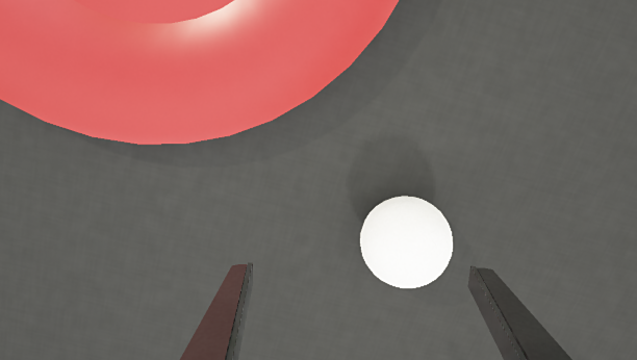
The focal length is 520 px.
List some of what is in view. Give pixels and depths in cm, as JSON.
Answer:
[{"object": "ball", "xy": [406, 241], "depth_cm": 16.8}]

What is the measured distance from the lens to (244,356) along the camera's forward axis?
0.727ft

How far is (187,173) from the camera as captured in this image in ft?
0.623

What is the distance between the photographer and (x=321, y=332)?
218 mm

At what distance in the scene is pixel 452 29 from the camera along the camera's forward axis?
0.172m

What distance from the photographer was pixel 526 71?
17.8cm

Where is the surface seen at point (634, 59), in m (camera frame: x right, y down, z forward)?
(0.107, -0.041, 0.177)

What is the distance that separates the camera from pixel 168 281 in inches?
8.16

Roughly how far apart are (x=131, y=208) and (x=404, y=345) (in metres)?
0.124

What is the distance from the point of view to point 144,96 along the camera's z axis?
16.7cm

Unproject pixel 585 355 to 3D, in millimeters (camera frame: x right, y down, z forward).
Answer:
(112, 74, 224)

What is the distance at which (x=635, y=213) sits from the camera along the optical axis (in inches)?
7.86

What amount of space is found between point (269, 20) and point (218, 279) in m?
0.104
